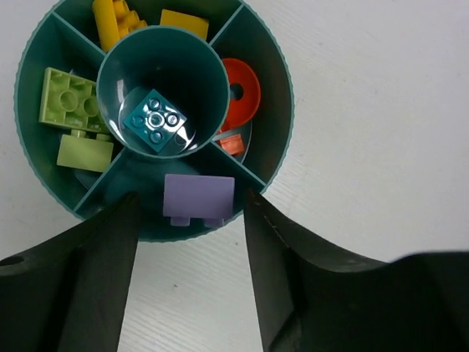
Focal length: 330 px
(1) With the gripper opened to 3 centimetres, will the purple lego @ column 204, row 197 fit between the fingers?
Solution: Yes
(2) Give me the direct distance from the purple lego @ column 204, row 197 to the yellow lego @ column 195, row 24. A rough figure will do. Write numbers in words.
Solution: Twelve centimetres
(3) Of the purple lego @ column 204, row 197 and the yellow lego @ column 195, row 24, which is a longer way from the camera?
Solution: The yellow lego
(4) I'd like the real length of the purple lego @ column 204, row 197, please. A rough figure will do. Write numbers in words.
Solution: Three centimetres
